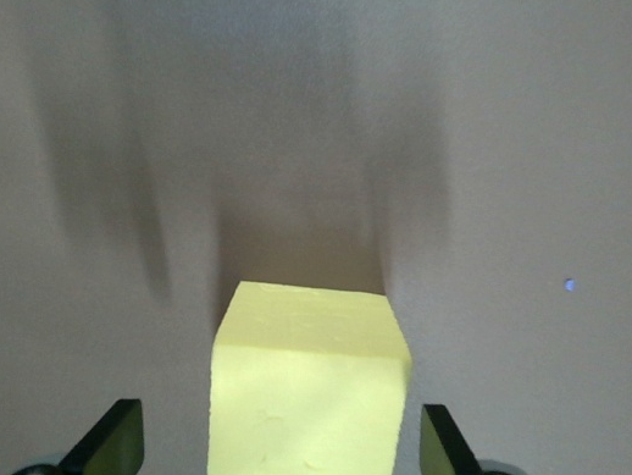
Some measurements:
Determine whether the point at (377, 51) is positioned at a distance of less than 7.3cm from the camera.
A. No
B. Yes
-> A.
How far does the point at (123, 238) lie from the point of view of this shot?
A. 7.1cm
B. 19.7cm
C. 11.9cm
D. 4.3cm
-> B.
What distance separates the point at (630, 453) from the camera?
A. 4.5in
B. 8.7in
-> B.
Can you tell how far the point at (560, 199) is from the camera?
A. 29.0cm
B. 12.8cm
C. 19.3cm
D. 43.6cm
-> C.
